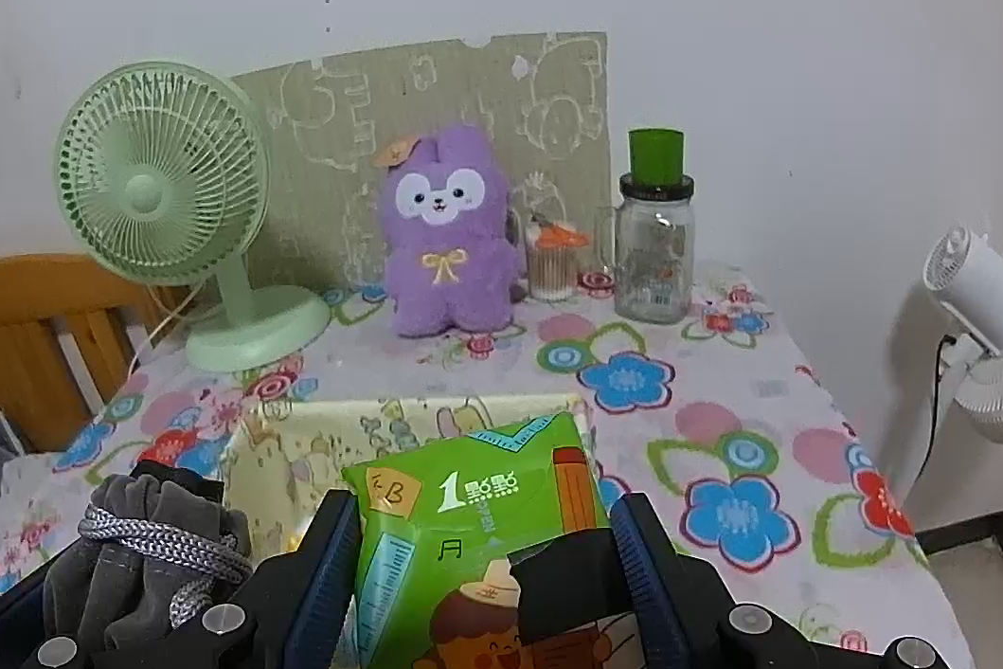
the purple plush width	124 millimetres
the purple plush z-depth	555 millimetres
